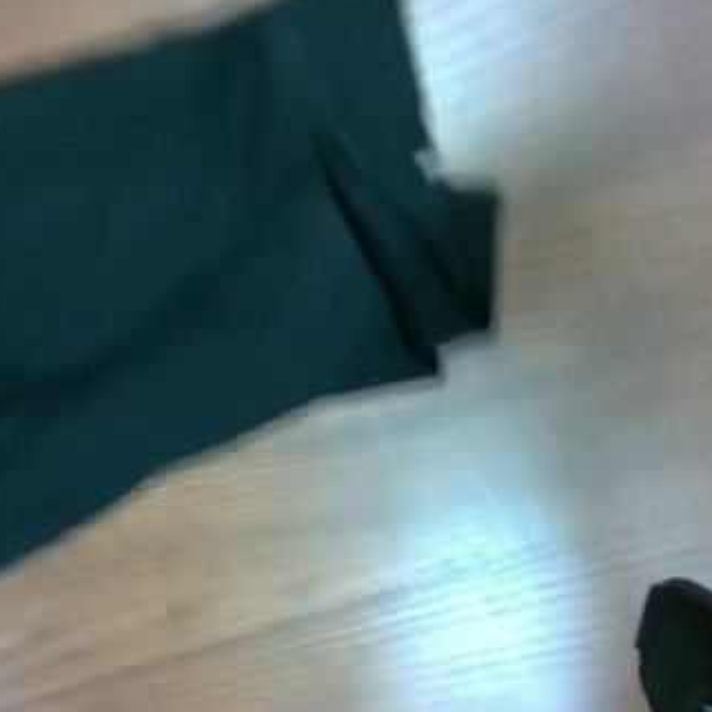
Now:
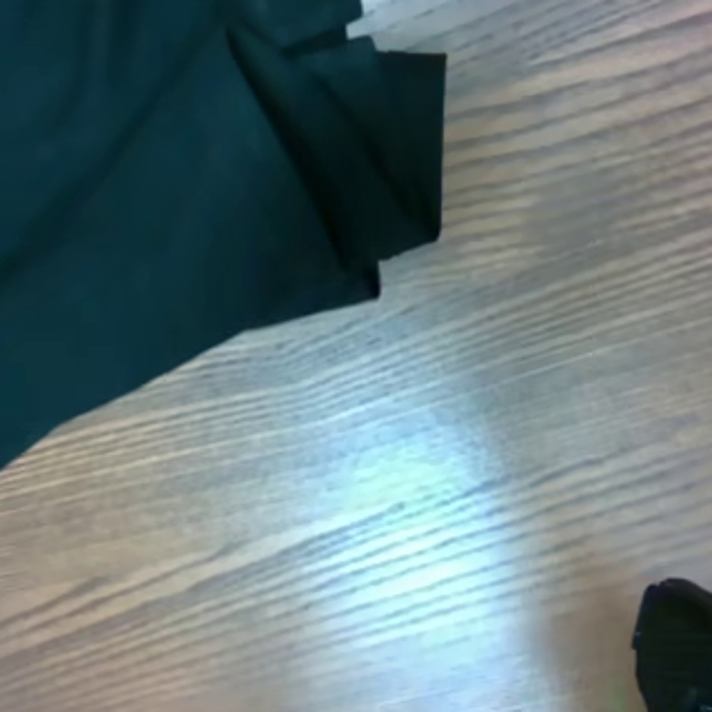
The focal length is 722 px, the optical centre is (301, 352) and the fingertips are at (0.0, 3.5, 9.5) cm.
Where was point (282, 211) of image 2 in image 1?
[358, 303]
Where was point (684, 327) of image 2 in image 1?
out of view
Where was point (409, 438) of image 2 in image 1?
[467, 509]
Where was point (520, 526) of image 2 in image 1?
[567, 598]
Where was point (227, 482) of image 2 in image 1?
[306, 534]
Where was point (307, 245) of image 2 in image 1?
[377, 329]
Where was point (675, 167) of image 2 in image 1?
[701, 281]
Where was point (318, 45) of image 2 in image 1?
[401, 184]
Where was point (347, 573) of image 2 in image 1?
[407, 629]
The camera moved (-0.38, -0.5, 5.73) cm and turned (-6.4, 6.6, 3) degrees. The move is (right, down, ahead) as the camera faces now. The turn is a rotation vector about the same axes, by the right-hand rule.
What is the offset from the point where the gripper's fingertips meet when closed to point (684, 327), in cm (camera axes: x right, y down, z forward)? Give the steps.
Same point in image 1: out of view, so can't triangulate
Estimated depth ~ 28.4 cm
Right of the camera = (x - centre x) * depth / focal length = (684 - 301) * 28.4 / 722 = 15.1 cm
Down from the camera = (y - centre y) * depth / focal length = (327 - 352) * 28.4 / 722 = -1.0 cm
From the fingertips = (right, down, depth) - fingertips = (15.1, -1.0, 28.4) - (0.0, 3.5, 9.5) = (15.1, -4.5, 18.9) cm
Is that point where the fingertips would close? no
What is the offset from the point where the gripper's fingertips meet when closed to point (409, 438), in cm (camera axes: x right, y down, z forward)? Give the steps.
Same point in image 1: (467, 509)
Lens distortion: small
Without the rotation = (467, 509) rotated by (6.4, -6.6, -3) degrees = (385, 418)
Parallax in x = 385 - 409 = -24 px
Pixels from centre = 385 - 301 = 84 px
Depth = (focal length * move right - pixels from centre * move ahead) / parallax = (722 * (-0.38) - 84 * 5.73) / (-24) = (-274.36 - 481.32) / (-24) = -755.68 / (-24) = 31.5 cm
Right of the camera = (x - centre x) * depth / focal length = (409 - 301) * 31.5 / 722 = 4.7 cm
Down from the camera = (y - centre y) * depth / focal length = (438 - 352) * 31.5 / 722 = 3.8 cm
From the fingertips = (right, down, depth) - fingertips = (4.7, 3.8, 31.5) - (0.0, 3.5, 9.5) = (4.7, 0.3, 22.0) cm
Is that point where the fingertips would close? no
